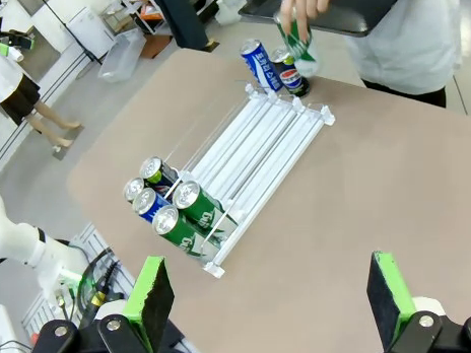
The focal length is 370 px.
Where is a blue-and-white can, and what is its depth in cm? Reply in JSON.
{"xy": [253, 51], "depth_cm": 76.8}
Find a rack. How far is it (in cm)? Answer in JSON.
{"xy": [242, 161], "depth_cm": 75.9}
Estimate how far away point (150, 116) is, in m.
1.031
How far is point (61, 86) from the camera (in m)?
3.898
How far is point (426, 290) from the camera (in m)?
0.473
